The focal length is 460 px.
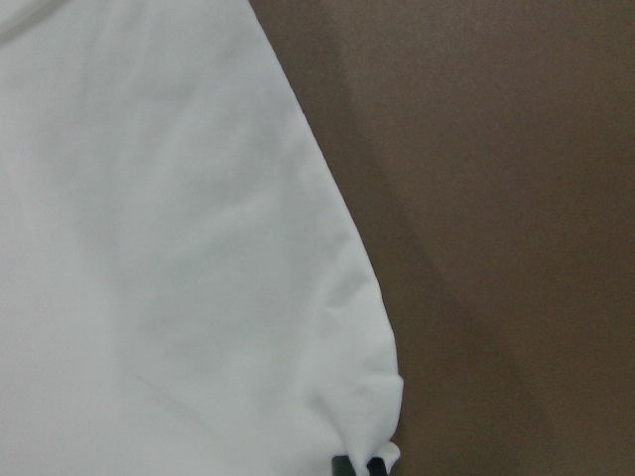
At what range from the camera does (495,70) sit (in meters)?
0.165

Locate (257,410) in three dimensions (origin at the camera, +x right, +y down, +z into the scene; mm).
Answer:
(-24, 68, 178)

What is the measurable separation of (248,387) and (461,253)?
9.7 cm

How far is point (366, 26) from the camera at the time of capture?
0.173 m

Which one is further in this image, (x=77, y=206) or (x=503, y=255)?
(x=77, y=206)

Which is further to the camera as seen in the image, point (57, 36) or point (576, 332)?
point (57, 36)

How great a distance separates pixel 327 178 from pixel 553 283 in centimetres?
9.0

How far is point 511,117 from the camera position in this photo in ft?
0.540

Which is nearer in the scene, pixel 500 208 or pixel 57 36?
pixel 500 208

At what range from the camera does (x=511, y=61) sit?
164mm

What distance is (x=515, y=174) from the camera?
16.5 centimetres

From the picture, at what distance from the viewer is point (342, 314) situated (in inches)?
6.73

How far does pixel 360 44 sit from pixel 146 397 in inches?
6.49

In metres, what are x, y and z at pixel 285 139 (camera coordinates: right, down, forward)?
(-0.013, -0.038, 0.179)

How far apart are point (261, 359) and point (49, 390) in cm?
9.9

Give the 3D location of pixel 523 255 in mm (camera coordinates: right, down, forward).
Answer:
(74, 7, 165)

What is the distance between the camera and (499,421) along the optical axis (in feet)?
0.551

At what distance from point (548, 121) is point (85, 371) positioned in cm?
20.8

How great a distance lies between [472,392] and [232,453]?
9.6 cm

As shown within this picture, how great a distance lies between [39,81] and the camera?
195 millimetres

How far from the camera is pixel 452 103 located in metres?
0.168
